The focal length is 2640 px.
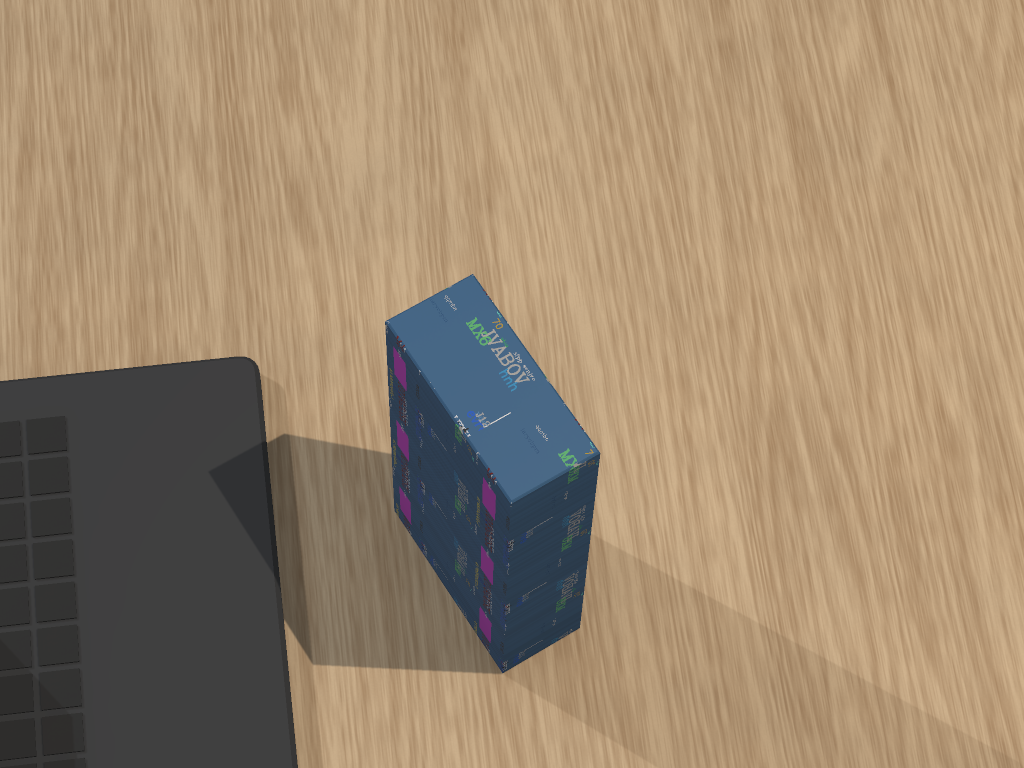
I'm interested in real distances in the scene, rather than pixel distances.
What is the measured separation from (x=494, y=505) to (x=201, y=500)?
0.193 m

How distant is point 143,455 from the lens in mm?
1107

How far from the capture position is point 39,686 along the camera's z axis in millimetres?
1061

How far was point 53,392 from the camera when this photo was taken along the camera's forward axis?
1120mm

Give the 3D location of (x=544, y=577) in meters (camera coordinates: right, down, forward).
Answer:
(0.012, 0.074, 1.012)

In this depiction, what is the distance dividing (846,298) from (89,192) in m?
0.340

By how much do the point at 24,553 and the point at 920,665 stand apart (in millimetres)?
372

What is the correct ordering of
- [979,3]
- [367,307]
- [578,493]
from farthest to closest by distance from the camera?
[979,3] → [367,307] → [578,493]

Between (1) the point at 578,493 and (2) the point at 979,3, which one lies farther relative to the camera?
(2) the point at 979,3

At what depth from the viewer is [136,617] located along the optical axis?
1.075m

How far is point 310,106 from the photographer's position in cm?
120.1

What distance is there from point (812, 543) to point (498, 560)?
179mm

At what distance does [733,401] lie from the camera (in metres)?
1.138

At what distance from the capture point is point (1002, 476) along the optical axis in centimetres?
112.4

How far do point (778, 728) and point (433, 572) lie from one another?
0.156 metres

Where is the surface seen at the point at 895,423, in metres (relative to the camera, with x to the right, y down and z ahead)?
(0.165, 0.017, 1.135)

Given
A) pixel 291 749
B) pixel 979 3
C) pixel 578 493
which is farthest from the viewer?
pixel 979 3

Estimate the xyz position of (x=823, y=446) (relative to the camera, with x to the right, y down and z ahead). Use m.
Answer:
(0.133, 0.027, 1.129)

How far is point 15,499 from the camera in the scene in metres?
1.097

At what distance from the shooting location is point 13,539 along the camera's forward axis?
3.573ft

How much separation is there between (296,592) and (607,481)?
0.140 m

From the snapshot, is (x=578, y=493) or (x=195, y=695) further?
(x=195, y=695)
